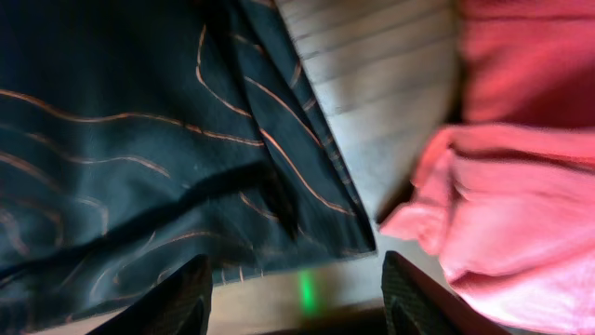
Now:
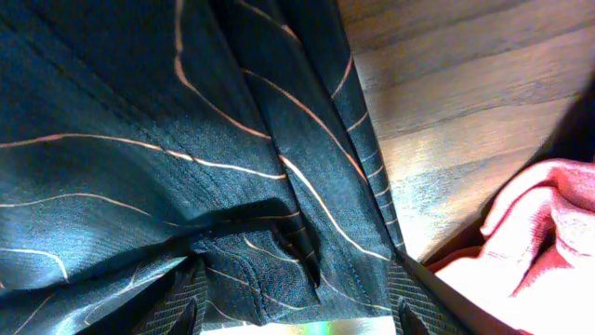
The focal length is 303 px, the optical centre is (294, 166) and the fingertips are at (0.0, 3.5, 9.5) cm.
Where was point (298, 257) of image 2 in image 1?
[280, 211]
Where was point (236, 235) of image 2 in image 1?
[233, 191]
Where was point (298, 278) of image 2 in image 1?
[281, 231]
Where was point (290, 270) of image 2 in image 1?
[274, 225]
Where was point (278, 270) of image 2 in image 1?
[265, 224]
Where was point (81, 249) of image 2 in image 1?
[121, 206]
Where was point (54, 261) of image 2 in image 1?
[101, 215]
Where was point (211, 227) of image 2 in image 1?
[214, 187]
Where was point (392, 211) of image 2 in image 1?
[346, 172]
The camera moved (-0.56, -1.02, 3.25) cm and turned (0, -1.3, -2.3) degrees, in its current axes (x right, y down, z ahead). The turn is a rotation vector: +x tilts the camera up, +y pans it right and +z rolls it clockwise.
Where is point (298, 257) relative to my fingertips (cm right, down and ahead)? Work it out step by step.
In image 1: (280, 211)
Lens distortion: small
Corrected for the turn = (280, 211) rotated by (0, 1.3, 2.3) degrees = (285, 211)
Shift in y = 211 − 257 = -46 px
Pixels from centre = 211 − 166 = 45 px
Depth = (focal length × move down − pixels from centre × move ahead) ÷ shift = (303 × (-1.02) − 45 × 3.25) ÷ (-46) = (-309.06 − 146.25) ÷ (-46) = -455.31 ÷ (-46) = 9.9 cm
Right of the camera = (x − centre x) × depth ÷ focal length = (298 − 294) × 9.9 ÷ 303 = 0.1 cm
Down from the camera = (y − centre y) × depth ÷ focal length = (257 − 166) × 9.9 ÷ 303 = 3.0 cm
Offset = (right, down, depth) − fingertips = (0.1, 3.0, 9.9) − (0.0, 3.5, 9.5) = (0.1, -0.5, 0.4) cm
Between the fingers? maybe
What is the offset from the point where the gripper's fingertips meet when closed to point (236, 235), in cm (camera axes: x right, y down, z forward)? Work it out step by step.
In image 1: (233, 191)
Lens distortion: small
Corrected for the turn = (233, 191) rotated by (0, 1.3, 2.3) degrees = (239, 189)
Shift in y = 189 − 235 = -46 px
Pixels from centre = 189 − 166 = 23 px
Depth = (focal length × move down − pixels from centre × move ahead) ÷ shift = (303 × (-1.02) − 23 × 3.25) ÷ (-46) = (-309.06 − 74.75) ÷ (-46) = -383.81 ÷ (-46) = 8.3 cm
Right of the camera = (x − centre x) × depth ÷ focal length = (236 − 294) × 8.3 ÷ 303 = -1.6 cm
Down from the camera = (y − centre y) × depth ÷ focal length = (235 − 166) × 8.3 ÷ 303 = 1.9 cm
Offset = (right, down, depth) − fingertips = (-1.6, 1.9, 8.3) − (0.0, 3.5, 9.5) = (-1.6, -1.6, -1.2) cm
Between the fingers? no
